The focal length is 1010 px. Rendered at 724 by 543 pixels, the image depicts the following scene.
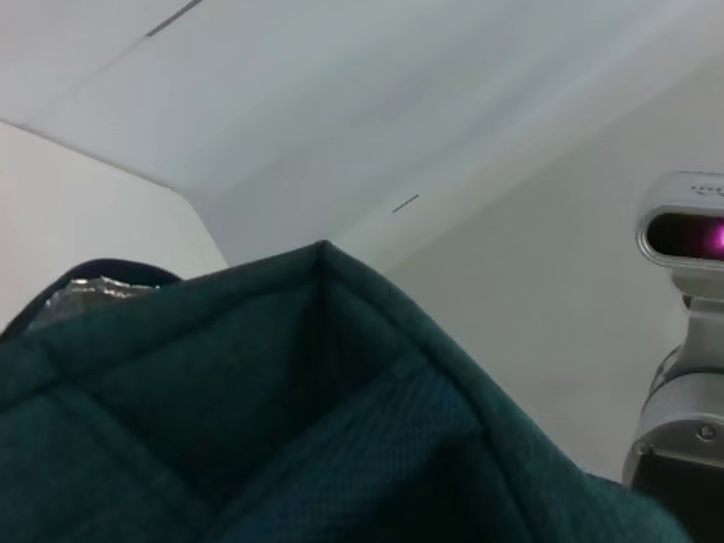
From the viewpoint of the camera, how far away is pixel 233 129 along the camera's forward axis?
816 millimetres

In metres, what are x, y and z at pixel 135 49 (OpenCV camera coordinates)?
(-0.141, -0.139, 0.632)

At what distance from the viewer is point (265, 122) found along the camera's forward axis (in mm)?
834

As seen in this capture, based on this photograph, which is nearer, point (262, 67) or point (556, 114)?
point (262, 67)

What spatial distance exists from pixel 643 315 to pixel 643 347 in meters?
0.049

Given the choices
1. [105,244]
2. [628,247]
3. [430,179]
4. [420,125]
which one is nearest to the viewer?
[105,244]

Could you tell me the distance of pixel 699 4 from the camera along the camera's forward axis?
1.163 meters

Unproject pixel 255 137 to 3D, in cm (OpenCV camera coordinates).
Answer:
(-9.0, -11.3, 85.3)

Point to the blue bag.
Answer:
(268, 475)

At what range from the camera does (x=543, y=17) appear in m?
0.932

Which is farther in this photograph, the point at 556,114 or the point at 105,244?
the point at 556,114

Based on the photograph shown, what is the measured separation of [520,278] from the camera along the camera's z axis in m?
1.583

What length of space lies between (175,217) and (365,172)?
0.959 feet

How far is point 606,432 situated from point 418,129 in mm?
750

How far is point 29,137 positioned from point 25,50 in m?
0.099

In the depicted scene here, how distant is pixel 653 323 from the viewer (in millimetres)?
1561

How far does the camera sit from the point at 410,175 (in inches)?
46.85

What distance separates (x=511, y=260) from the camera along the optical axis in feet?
5.187
